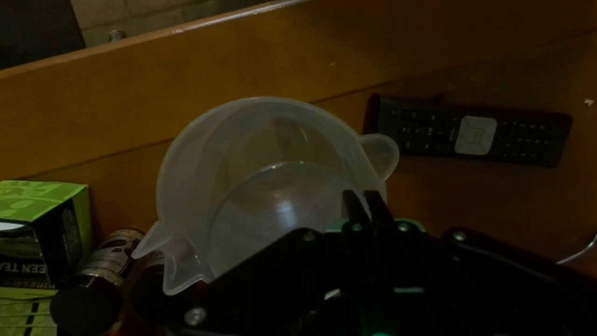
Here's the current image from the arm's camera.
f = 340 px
Between the black remote @ <471, 133> and the spot at pixel <56, 48>, the distance is 121.3 cm.
Weighing the black remote @ <471, 133> against the spot at pixel <203, 321> for camera distance, the nearer is the spot at pixel <203, 321>.
The estimated depth of the spot at pixel <570, 206> from the camera is 36.6 cm.
